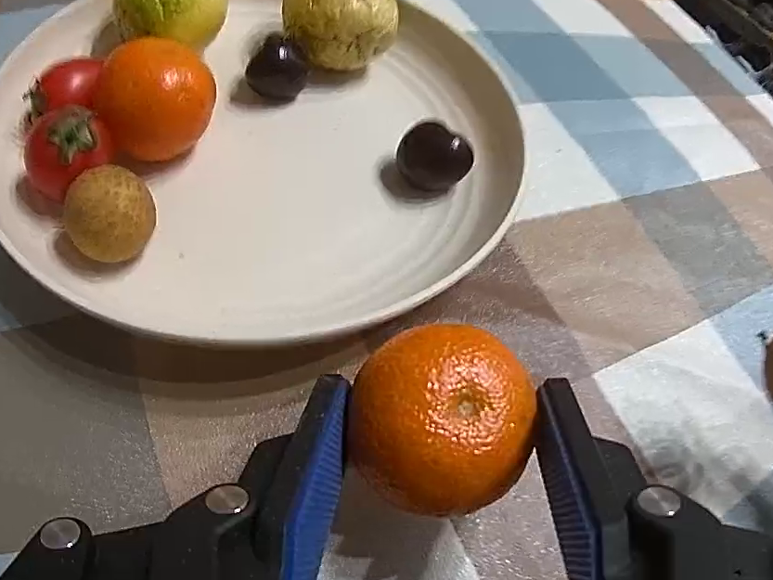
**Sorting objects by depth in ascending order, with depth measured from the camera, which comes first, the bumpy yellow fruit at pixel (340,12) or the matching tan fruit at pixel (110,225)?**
the matching tan fruit

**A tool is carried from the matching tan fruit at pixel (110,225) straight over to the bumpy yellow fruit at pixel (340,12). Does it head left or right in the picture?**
right

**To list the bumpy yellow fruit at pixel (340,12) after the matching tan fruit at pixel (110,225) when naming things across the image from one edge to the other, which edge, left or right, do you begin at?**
left

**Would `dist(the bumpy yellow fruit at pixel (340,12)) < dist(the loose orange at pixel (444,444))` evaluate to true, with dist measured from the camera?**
no

